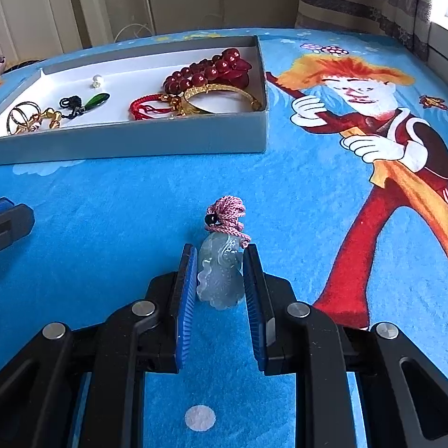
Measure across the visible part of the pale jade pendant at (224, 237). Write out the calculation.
Actual size ≈ 5.4 cm
Edges: (218, 310), (229, 195)
Size in the image = √((229 - 218)² + (310 - 195)²) = 116 px
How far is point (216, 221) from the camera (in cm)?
14.0
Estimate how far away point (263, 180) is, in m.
0.182
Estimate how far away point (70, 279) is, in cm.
14.2
